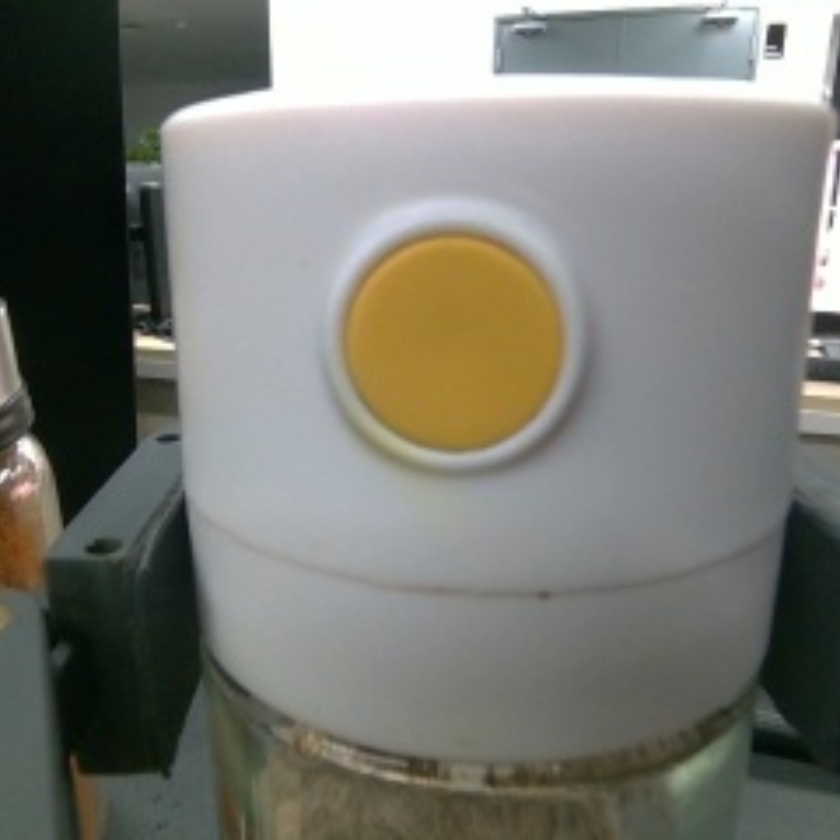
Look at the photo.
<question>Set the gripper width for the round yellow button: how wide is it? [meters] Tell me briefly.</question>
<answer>About 0.015m.</answer>
